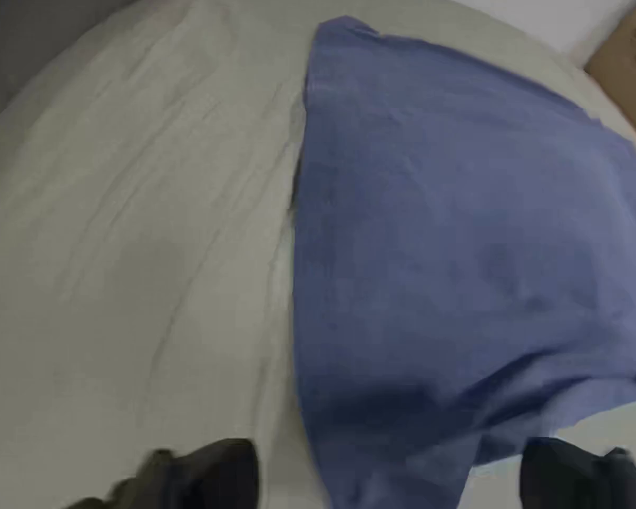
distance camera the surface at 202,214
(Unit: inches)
~6.7 inches

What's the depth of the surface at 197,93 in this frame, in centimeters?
~22.0 centimeters

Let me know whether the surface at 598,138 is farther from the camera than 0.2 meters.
Yes

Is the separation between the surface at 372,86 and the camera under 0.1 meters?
No

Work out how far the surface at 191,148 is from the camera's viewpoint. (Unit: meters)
~0.194 meters

